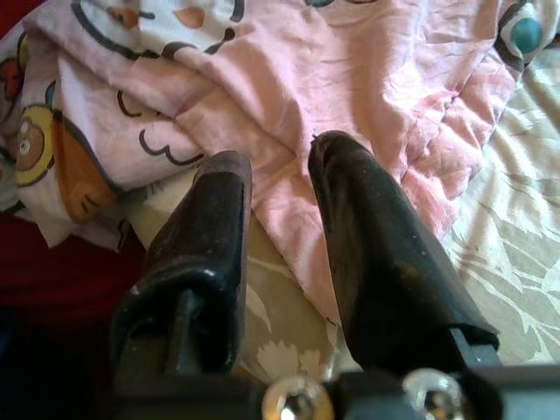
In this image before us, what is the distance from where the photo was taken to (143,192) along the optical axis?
0.324 m

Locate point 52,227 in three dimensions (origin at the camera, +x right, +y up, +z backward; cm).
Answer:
(-22.0, -1.8, -34.2)

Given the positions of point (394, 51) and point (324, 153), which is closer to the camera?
point (324, 153)

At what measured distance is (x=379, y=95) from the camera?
0.275 m

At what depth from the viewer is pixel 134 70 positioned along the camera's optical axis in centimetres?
31.1

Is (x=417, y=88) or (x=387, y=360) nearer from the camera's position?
(x=387, y=360)

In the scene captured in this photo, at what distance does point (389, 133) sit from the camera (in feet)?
0.867

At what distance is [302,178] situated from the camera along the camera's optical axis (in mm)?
265

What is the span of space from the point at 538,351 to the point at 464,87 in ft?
0.684

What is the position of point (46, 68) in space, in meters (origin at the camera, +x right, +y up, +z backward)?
(-0.223, 0.136, -0.338)

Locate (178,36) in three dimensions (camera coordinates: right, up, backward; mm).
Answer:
(-89, 154, -312)

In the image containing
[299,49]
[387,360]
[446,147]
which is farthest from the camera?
[299,49]

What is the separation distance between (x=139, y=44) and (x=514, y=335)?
37.0 centimetres

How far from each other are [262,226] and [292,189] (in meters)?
0.038

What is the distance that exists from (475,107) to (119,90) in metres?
0.310

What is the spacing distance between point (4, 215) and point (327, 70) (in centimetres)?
46.2

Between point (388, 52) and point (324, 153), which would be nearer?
point (324, 153)

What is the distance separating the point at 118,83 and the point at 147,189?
0.097 m

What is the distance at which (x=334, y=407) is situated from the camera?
0.055m

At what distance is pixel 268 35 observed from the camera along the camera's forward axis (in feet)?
1.031

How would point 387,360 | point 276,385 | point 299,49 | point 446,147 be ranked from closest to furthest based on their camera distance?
point 276,385 < point 387,360 < point 446,147 < point 299,49

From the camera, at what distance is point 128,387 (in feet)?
0.182

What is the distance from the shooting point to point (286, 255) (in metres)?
0.255
